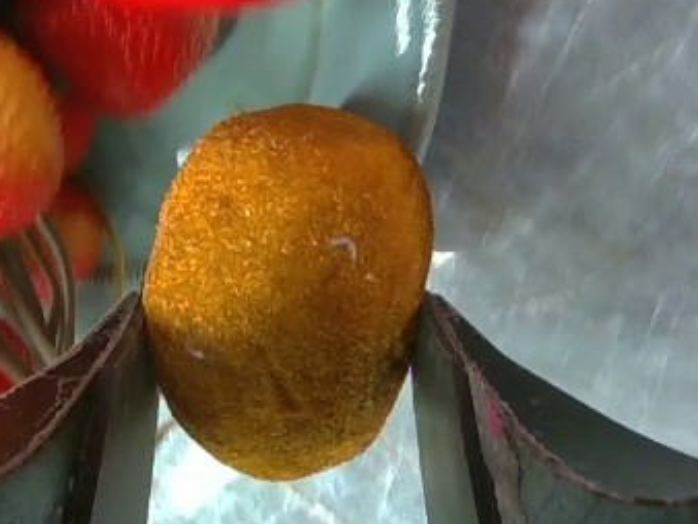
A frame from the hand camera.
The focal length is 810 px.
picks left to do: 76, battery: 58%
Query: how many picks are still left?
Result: there are 76 picks left to do.
Query: From this vantage point, how far off is the fuzzy orange-brown fruit @ (286, 285)? Round it.
Result: 12 centimetres.
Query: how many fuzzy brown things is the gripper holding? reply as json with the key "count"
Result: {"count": 1}
Query: how far apart the surface at (420, 128) and the fuzzy orange-brown fruit @ (286, 285)
Round it.
Result: 5 centimetres.
Query: The surface at (168, 104) is how far from the surface at (259, 291)? Round it.
Result: 8 centimetres.
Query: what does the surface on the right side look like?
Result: shiny, scratched grey metal
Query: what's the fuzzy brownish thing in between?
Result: it's between the two gripper fingers.
Query: How far is the surface at (430, 36) from me, looking through this camera? Round it.
Result: 15 centimetres.
